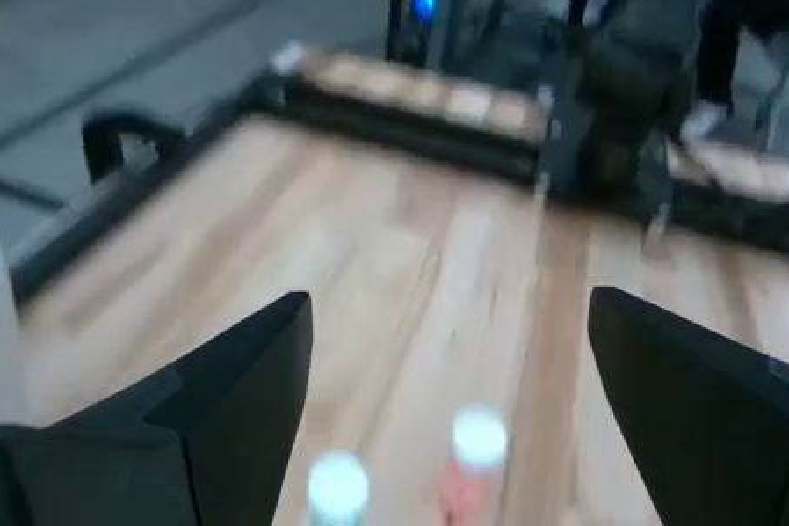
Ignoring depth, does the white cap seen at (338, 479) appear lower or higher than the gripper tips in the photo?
lower
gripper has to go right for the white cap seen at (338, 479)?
no
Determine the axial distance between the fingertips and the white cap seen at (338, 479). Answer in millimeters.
approx. 94 millimeters
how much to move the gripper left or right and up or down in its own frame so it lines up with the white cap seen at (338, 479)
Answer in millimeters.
35 millimeters left / 135 millimeters down
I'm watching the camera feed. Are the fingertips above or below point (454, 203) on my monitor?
below
